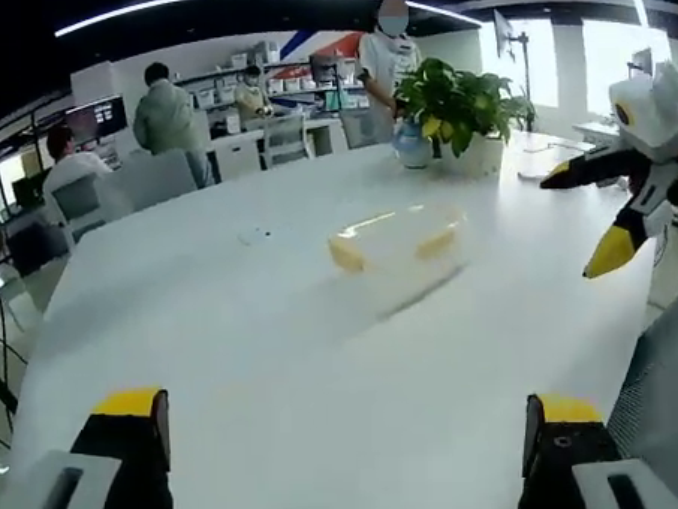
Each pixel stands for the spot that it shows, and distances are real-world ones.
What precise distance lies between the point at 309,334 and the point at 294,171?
2.786 feet

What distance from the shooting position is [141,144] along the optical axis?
7.232 ft

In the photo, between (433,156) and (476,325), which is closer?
(476,325)

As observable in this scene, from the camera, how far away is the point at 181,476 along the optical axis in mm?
189

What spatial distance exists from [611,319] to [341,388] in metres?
0.325

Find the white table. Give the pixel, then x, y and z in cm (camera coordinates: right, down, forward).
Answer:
(327, 373), at (-1.2, 11.4, 28.9)

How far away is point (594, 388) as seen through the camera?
20.3cm

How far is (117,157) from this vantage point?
271.3cm

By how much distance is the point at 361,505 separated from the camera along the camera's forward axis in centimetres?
16.9

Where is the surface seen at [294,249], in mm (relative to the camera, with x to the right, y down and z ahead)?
(-76, -9, 535)

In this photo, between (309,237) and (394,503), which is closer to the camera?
(394,503)

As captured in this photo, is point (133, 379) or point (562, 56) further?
point (562, 56)

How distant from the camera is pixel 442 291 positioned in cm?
38.0

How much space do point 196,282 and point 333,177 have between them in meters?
0.589

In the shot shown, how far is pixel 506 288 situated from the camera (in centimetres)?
36.2

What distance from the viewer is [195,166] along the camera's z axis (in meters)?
2.368

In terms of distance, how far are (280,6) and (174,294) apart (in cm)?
588.2

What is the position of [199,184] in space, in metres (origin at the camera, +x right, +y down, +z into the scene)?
(-1.166, -0.573, 2.425)
